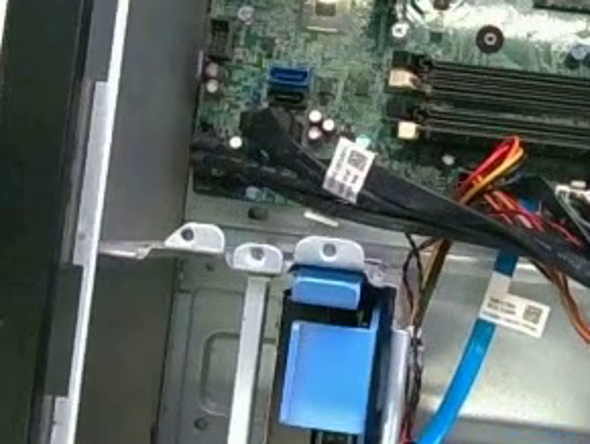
Estimate how far from the lens the cage wall at x=208, y=392 is.
A: 19.3 cm
B: 36.5 cm
B
How much more depth does the surface at x=576, y=131 have than the surface at x=269, y=335?
A: 17.1 cm
B: 27.3 cm
C: 10.7 cm
C
Find which of the surface at x=37, y=214 and the surface at x=477, y=394 lies farther from the camera.
A: the surface at x=477, y=394
B: the surface at x=37, y=214
A
